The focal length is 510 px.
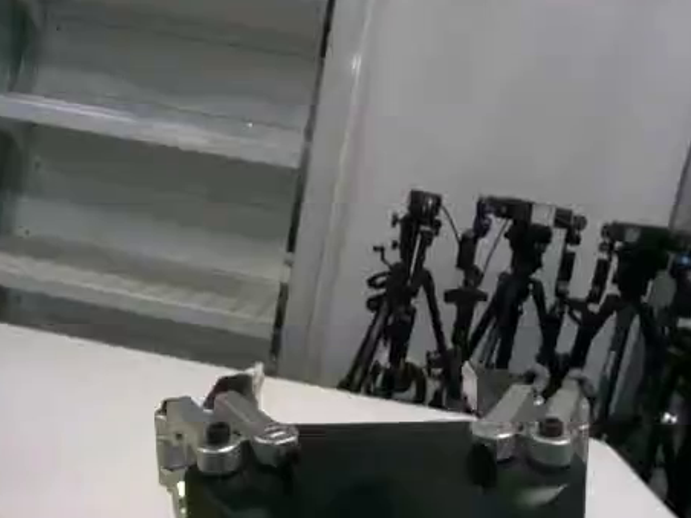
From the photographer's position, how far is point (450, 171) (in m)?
1.578

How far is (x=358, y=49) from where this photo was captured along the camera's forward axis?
1500 mm

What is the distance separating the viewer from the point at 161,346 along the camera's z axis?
1471 mm

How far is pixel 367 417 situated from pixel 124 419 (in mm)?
250

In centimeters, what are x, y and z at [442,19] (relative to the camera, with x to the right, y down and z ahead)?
(29.2, -71.9, 152.7)

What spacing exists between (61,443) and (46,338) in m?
0.253

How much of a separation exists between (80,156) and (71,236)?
0.758 feet

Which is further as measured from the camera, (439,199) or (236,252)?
(236,252)

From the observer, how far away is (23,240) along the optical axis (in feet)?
4.729

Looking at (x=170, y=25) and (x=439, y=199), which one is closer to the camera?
(x=439, y=199)

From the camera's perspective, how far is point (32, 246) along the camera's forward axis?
4.521 ft

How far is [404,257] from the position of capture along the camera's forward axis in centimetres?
117.1

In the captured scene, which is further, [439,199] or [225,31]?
[225,31]

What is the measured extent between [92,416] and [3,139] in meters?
1.307

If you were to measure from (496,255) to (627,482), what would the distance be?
40.48 inches

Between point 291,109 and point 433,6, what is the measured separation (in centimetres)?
54.7

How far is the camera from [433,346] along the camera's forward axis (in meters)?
1.497

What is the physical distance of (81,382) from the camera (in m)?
0.528

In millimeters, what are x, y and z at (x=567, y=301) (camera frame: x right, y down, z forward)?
(580, 112, 1303)

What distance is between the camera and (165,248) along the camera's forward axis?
1467mm

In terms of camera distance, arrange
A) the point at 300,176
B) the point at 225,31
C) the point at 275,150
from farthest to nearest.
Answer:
the point at 225,31, the point at 275,150, the point at 300,176

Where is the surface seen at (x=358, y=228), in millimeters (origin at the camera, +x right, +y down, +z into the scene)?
(40, -93, 1565)

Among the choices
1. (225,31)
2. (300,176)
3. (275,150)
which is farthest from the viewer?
(225,31)
